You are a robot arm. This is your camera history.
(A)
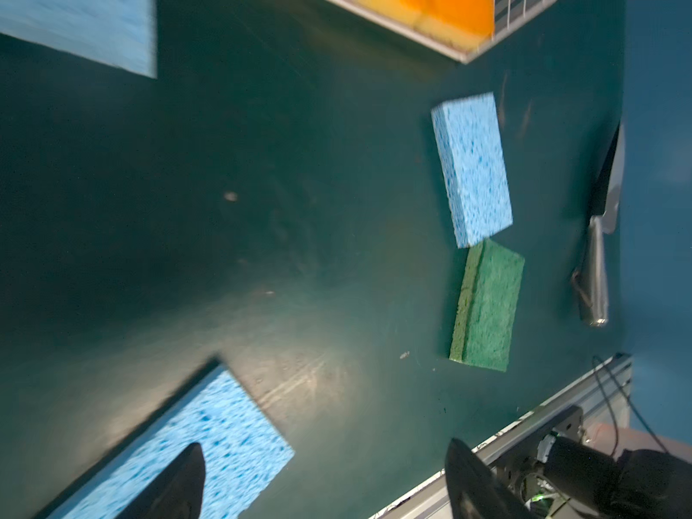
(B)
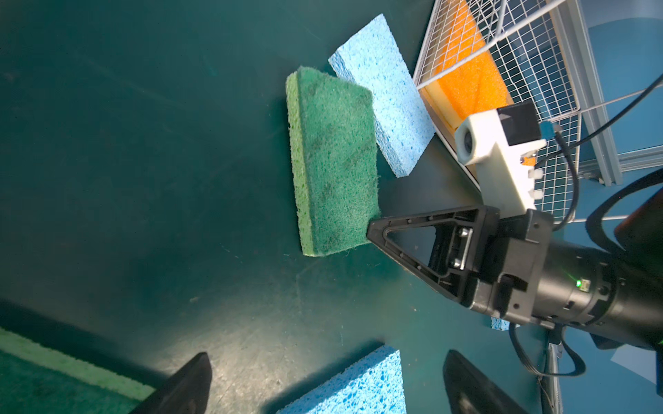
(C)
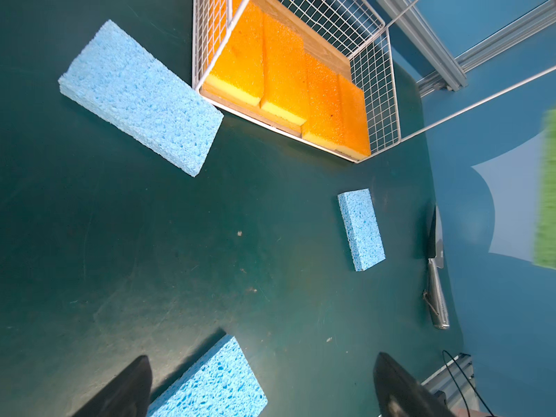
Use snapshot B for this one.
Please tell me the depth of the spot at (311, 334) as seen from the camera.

Depth: 17.3 cm.

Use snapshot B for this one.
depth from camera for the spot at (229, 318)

Its depth is about 14.1 cm.

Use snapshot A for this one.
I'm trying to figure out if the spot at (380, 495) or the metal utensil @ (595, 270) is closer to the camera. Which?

The spot at (380, 495), I think.

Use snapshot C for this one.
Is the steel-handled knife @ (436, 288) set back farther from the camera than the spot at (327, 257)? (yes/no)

yes

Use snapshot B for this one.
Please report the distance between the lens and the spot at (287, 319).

16.2 cm, roughly.

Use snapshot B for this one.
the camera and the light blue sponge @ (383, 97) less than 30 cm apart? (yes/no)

yes

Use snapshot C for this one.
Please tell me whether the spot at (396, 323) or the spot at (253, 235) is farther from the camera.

I'd go with the spot at (396, 323).

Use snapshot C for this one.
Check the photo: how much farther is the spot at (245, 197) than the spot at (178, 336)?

Depth difference is 7.2 cm.

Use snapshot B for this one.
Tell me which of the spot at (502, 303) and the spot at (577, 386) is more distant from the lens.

The spot at (577, 386) is deeper.

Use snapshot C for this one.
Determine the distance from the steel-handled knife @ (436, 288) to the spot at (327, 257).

Roughly 32.7 cm in a straight line.

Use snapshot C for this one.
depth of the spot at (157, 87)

Its depth is about 21.3 cm.

